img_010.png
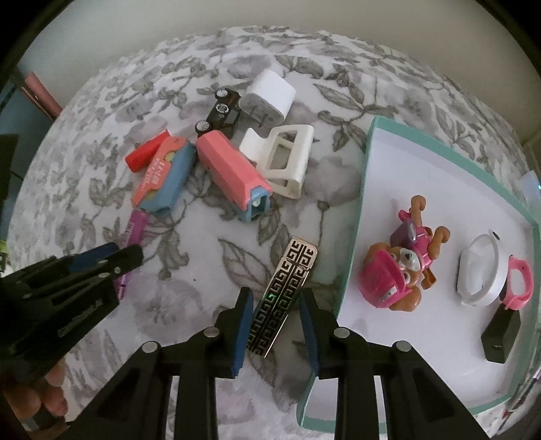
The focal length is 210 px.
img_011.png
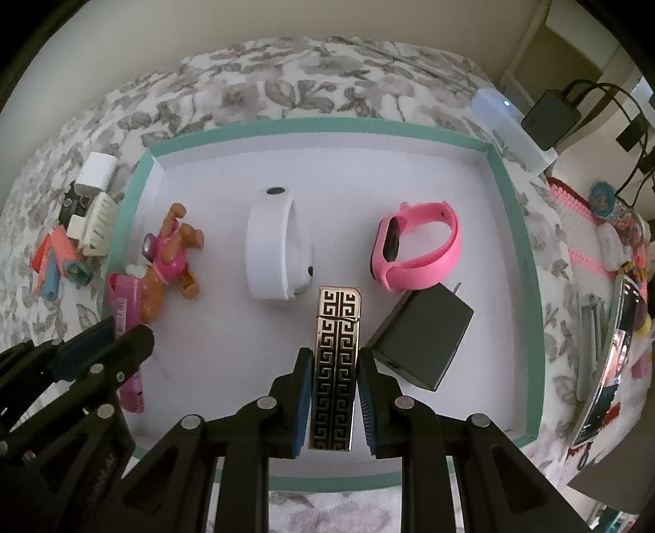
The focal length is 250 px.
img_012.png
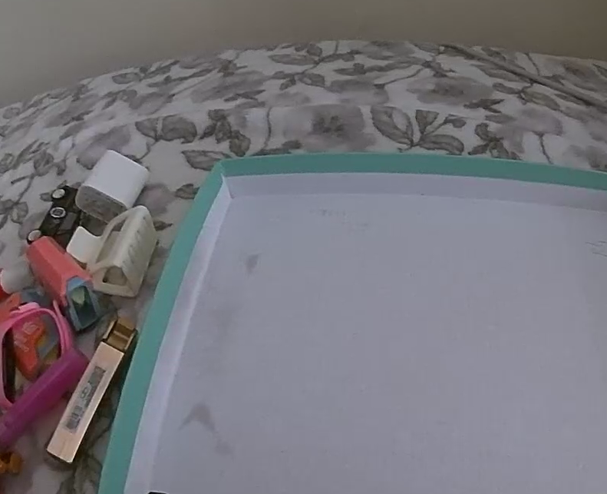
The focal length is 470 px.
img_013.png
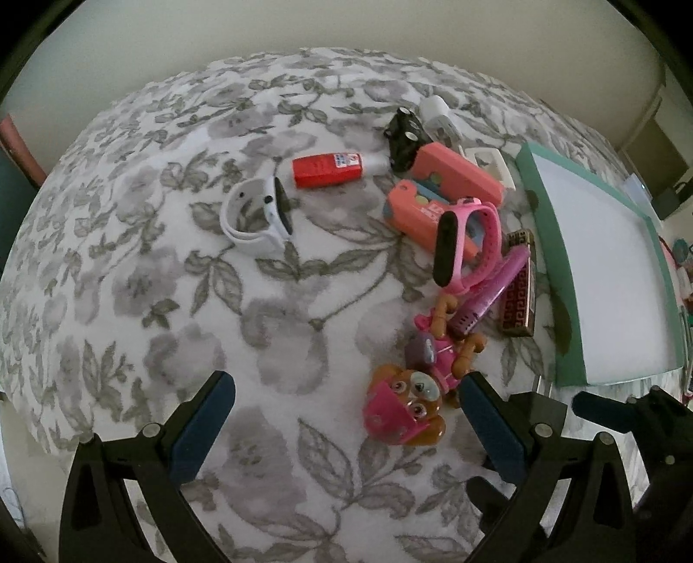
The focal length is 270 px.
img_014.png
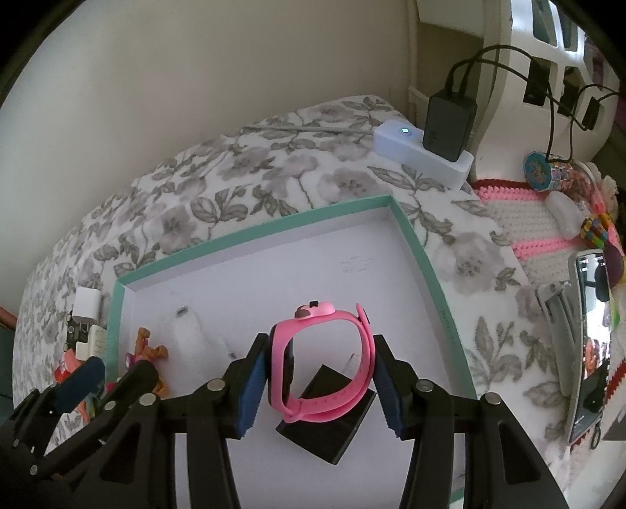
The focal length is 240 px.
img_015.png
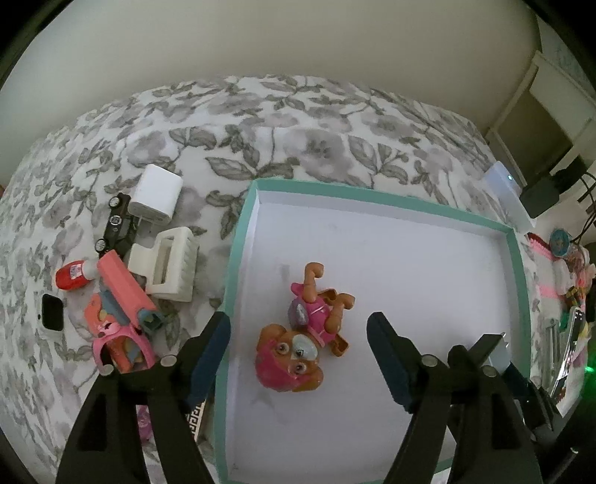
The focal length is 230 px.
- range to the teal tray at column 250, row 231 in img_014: 19.0cm
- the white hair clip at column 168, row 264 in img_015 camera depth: 14.0cm
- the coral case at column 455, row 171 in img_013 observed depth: 15.6cm
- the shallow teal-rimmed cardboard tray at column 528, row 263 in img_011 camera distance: 13.6cm
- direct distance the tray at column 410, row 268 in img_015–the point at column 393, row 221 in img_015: 4.6cm
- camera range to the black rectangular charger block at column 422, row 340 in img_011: 11.7cm
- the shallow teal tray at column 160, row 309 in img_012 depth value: 22.7cm
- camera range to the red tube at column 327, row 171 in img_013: 17.7cm
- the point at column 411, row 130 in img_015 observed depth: 25.9cm
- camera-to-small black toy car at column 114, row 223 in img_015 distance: 15.0cm
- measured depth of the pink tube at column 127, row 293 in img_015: 12.0cm
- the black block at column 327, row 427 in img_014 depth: 11.5cm
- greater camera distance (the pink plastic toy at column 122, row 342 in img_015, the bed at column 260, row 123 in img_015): The bed
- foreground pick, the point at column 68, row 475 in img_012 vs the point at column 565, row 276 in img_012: The point at column 68, row 475 in img_012
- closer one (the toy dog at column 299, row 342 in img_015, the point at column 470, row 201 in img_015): The toy dog at column 299, row 342 in img_015
